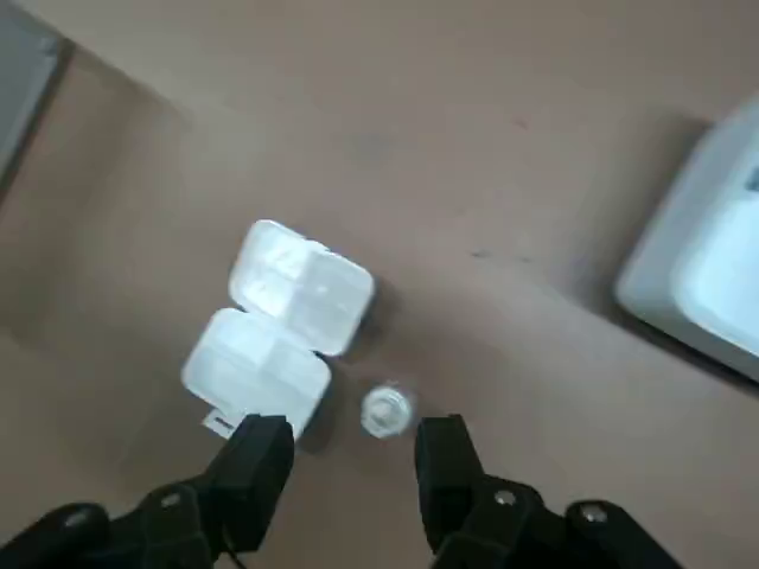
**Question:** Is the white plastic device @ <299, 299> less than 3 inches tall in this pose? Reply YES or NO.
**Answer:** YES

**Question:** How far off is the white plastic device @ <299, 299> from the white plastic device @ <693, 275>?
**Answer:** It comes to 10.1 inches.

